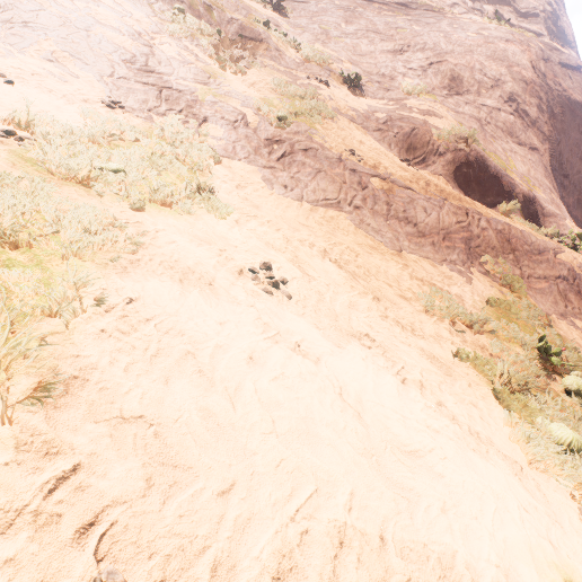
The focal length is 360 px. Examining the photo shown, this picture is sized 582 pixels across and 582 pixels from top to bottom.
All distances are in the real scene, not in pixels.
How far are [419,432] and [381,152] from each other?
7697mm

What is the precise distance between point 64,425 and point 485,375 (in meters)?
4.29

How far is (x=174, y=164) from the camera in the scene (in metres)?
5.66

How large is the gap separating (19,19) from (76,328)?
844 cm

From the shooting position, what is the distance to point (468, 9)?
23.0 m

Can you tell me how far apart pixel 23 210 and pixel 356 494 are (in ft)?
10.8

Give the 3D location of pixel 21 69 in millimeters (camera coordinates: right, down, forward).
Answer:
(-4691, -3888, 6318)

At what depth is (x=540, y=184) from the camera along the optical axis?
1256 centimetres

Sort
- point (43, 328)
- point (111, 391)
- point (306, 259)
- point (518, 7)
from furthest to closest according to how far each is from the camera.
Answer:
1. point (518, 7)
2. point (306, 259)
3. point (43, 328)
4. point (111, 391)

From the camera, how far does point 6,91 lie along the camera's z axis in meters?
5.48

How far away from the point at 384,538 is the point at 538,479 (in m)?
1.86

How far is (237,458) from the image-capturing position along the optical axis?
1991 millimetres

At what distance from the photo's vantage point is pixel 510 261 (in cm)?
777

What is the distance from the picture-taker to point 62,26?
7.42m

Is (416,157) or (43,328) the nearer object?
(43,328)

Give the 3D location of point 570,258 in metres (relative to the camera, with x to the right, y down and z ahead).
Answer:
(6.75, -0.79, 8.44)

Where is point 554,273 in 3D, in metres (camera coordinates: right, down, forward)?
(6.01, -0.41, 7.99)

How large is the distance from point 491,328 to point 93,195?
593 centimetres

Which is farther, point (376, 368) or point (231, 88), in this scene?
point (231, 88)

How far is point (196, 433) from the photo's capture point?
2.00 metres

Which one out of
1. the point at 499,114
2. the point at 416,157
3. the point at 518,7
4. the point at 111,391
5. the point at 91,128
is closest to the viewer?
the point at 111,391

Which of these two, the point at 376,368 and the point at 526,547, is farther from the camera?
the point at 376,368

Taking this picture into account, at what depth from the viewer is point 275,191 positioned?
263 inches
